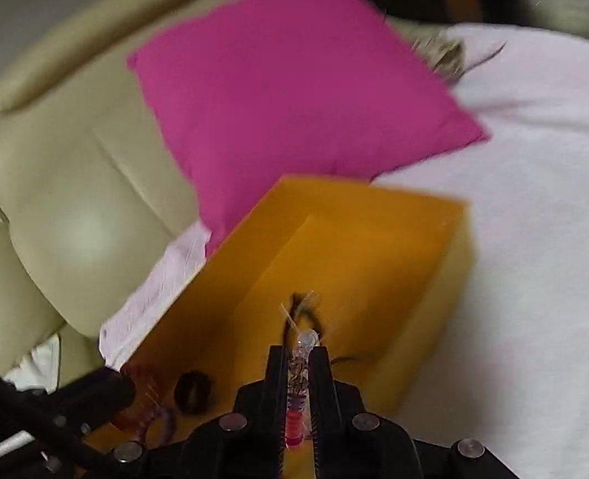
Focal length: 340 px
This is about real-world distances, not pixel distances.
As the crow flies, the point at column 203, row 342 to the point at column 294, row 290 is eleven centimetres.
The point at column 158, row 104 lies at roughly forty-one centimetres from the camera.
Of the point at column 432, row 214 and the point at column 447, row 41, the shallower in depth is the point at column 432, row 214.
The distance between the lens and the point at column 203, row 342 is thirty-two centimetres.
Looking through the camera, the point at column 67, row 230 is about forty-three centimetres away.
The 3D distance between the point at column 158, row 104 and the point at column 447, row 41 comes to forty-two centimetres.
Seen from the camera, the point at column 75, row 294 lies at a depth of forty-four centimetres.
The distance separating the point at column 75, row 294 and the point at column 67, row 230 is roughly ten centimetres.
